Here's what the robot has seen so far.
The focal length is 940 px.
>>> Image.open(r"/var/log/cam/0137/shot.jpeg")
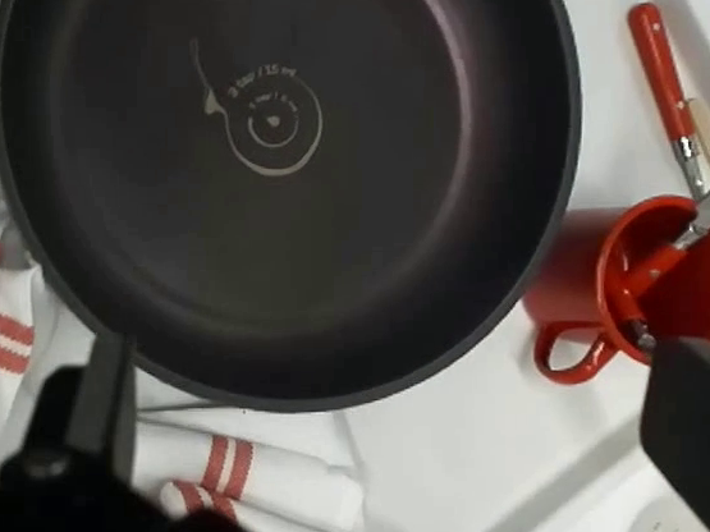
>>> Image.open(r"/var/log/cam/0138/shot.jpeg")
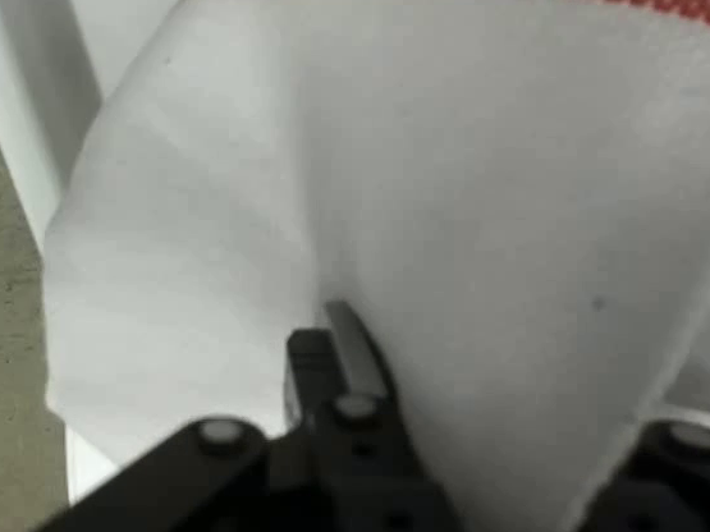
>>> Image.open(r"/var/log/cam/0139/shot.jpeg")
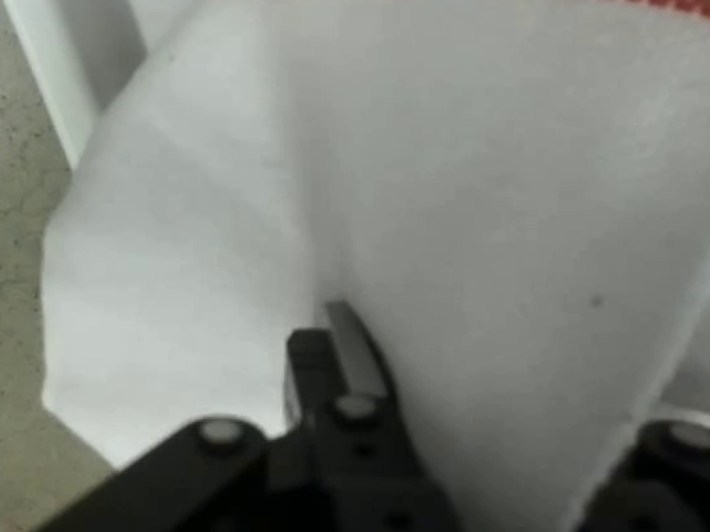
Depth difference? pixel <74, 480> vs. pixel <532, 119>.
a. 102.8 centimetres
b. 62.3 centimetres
a. 102.8 centimetres

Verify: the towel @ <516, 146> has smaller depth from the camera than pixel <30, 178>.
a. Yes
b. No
a. Yes

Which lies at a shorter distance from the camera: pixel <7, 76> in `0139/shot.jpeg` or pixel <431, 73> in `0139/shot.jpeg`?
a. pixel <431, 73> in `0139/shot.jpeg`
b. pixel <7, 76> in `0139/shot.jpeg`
a. pixel <431, 73> in `0139/shot.jpeg`

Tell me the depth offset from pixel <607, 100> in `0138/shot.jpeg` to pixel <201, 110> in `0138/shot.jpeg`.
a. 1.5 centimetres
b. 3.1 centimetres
b. 3.1 centimetres

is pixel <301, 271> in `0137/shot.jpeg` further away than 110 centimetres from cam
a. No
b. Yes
a. No

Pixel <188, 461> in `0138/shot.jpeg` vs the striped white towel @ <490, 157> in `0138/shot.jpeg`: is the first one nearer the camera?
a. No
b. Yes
b. Yes

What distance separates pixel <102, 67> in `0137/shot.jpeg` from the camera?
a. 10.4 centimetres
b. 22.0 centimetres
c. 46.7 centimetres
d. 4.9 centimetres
c. 46.7 centimetres

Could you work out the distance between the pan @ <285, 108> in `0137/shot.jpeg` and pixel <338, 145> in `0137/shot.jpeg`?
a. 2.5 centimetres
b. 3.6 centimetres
b. 3.6 centimetres

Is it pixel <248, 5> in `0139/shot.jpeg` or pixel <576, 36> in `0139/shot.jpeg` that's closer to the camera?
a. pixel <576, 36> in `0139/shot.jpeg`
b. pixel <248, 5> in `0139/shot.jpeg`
a. pixel <576, 36> in `0139/shot.jpeg`

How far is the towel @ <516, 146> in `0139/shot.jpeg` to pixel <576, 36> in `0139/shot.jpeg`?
1.7 centimetres

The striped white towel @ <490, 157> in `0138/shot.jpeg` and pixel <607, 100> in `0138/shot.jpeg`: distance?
1.7 centimetres

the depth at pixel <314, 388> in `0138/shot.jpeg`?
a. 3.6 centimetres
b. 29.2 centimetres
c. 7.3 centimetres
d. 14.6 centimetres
d. 14.6 centimetres

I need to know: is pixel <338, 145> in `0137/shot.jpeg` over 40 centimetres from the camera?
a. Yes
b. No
a. Yes

